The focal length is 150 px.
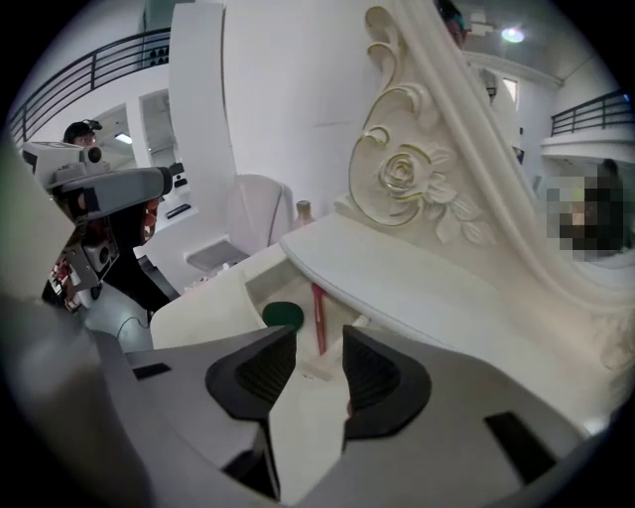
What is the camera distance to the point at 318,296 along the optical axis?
8.91 inches

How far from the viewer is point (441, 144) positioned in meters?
0.114

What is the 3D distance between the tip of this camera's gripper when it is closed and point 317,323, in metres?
0.097

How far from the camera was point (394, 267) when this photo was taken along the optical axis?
17.1cm

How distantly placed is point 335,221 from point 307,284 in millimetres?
120

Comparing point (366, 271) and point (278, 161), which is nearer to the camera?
point (366, 271)

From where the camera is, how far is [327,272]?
0.556 ft

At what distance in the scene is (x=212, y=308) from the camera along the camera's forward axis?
0.235m

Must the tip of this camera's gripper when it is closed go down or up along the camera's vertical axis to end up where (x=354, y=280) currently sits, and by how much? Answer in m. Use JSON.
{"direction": "up", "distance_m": 0.023}

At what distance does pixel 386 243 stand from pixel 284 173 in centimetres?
35.7

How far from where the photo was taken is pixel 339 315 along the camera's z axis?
204 millimetres

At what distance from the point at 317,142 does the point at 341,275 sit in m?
0.282

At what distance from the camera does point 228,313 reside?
229 mm

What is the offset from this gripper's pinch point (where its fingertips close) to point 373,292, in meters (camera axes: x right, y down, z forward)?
(0.062, -0.013, 0.038)

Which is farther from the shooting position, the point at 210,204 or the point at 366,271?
the point at 210,204

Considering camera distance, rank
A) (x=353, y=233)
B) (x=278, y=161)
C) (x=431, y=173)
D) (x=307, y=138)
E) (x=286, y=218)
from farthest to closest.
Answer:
(x=286, y=218) → (x=278, y=161) → (x=307, y=138) → (x=353, y=233) → (x=431, y=173)

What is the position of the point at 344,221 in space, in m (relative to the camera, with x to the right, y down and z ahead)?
(0.045, -0.055, 0.259)

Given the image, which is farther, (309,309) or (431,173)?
(309,309)

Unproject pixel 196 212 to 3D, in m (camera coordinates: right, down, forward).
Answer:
(-0.636, -0.208, 0.640)

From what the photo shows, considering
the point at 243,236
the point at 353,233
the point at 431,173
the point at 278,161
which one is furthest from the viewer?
the point at 243,236

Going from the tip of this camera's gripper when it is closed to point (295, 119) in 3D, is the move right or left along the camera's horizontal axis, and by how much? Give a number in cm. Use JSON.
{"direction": "left", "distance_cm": 4.9}

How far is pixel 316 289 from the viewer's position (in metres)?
0.236

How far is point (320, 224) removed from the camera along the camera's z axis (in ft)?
0.842

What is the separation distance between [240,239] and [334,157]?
594 mm

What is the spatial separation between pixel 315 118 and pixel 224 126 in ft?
2.131

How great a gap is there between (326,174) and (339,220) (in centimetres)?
11.8

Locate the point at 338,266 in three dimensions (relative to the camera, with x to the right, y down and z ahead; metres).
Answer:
(0.024, 0.016, 0.177)
